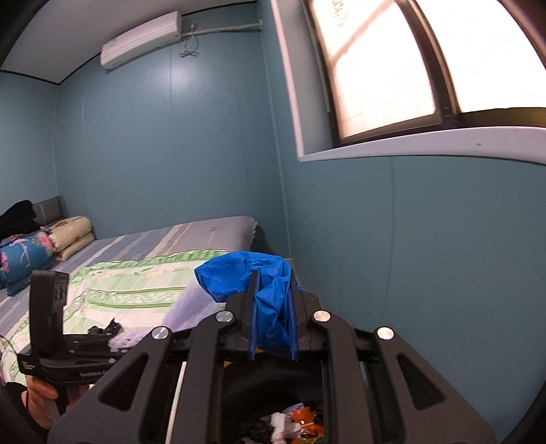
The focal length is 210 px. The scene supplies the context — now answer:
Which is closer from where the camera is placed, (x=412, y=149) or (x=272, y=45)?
(x=412, y=149)

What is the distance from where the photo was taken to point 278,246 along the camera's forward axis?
1.836 meters

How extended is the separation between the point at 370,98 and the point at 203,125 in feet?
4.597

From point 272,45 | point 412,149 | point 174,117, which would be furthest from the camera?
point 174,117

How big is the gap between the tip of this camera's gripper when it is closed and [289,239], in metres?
1.634

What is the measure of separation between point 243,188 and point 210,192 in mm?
279

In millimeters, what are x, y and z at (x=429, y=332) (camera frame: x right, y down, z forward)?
(195, 138, 178)

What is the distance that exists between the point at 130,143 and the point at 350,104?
1.837 metres

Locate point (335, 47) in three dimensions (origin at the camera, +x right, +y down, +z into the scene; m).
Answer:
(0.258, -0.710, 0.605)

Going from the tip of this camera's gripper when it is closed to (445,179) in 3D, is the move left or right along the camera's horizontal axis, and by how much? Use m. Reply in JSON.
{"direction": "right", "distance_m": 0.169}

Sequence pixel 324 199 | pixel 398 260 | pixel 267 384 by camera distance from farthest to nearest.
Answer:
pixel 324 199 → pixel 267 384 → pixel 398 260

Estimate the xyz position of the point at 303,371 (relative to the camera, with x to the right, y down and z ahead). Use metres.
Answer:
(0.060, 0.288, 0.327)

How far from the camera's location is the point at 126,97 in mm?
1386

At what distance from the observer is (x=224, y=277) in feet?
0.423

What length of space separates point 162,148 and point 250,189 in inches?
34.38

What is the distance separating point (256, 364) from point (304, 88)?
3.257ft

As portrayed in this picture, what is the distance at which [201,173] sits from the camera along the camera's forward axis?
1639mm

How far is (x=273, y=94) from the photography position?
1.381m

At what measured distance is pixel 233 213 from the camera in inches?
68.54

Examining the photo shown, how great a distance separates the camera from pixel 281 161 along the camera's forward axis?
1.579 meters

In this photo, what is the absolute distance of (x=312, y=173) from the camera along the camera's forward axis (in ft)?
2.284

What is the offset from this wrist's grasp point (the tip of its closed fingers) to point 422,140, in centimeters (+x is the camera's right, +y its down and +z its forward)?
(16.3, -12.6, 4.4)

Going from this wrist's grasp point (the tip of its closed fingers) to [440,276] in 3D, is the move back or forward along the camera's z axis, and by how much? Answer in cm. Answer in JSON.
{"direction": "forward", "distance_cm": 4.0}

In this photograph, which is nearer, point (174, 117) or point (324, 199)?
point (324, 199)

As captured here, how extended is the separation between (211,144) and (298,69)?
3.365 feet

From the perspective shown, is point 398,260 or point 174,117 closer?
point 398,260

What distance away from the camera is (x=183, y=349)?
0.203ft
